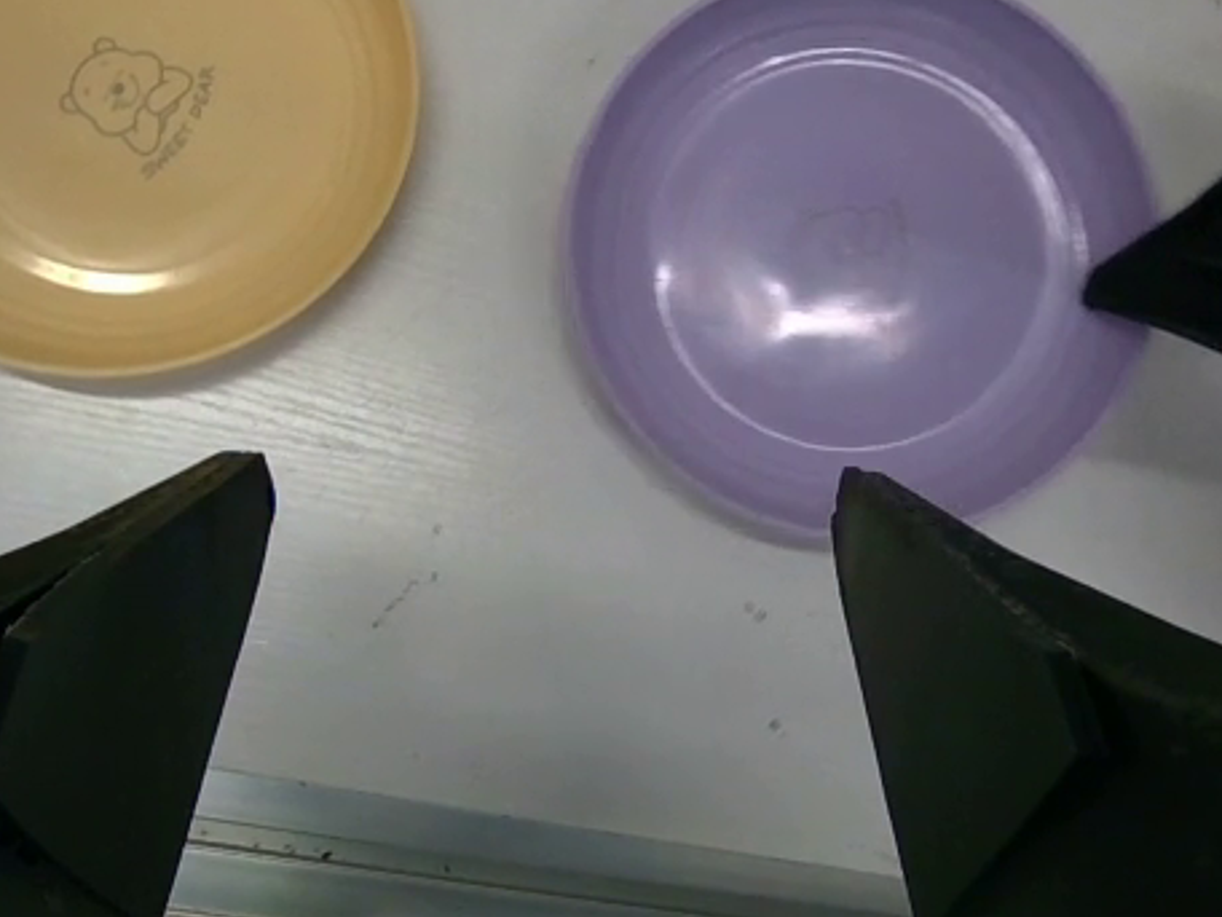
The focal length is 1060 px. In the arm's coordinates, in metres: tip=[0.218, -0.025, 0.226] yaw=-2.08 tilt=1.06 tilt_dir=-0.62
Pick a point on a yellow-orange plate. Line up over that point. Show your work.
Yellow-orange plate: at (95, 71)
Going straight down, the gripper lands at: (442, 523)
Gap right in the picture ≈ -0.124 m
Gap up in the picture ≈ 0.152 m
Picture right, in the arm's axes = (cos(yaw), sin(yaw)) = (cos(-2.08), sin(-2.08)) = (-0.487, -0.873)
Picture up, in the arm's axes = (-sin(yaw), cos(yaw)) = (0.873, -0.487)
Move = gap right * picture right + gap up * picture up = -0.124 * (-0.487, -0.873) + 0.152 * (0.873, -0.487) = (0.193, 0.034) m
Goal = tip + move = (0.218, -0.025) + (0.193, 0.034) = (0.411, 0.009) m
Length of the move = sqrt(0.193^2 + 0.034^2) = 0.196 m
Already lined up (within 0.02 m)? 0.196 >= 0.02, so no
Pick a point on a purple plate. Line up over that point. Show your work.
Purple plate: at (850, 191)
Going straight down, the gripper lands at: (442, 523)
Gap right in the picture ≈ 0.150 m
Gap up in the picture ≈ 0.126 m
Picture right, in the arm's axes = (cos(yaw), sin(yaw)) = (cos(-2.08), sin(-2.08)) = (-0.487, -0.873)
Picture up, in the arm's axes = (-sin(yaw), cos(yaw)) = (0.873, -0.487)
Move = gap right * picture right + gap up * picture up = 0.150 * (-0.487, -0.873) + 0.126 * (0.873, -0.487) = (0.037, -0.192) m
Goal = tip + move = (0.218, -0.025) + (0.037, -0.192) = (0.255, -0.217) m
Length of the move = sqrt(0.037^2 + (-0.192)^2) = 0.196 m
Already lined up (within 0.02 m)? 0.196 >= 0.02, so no
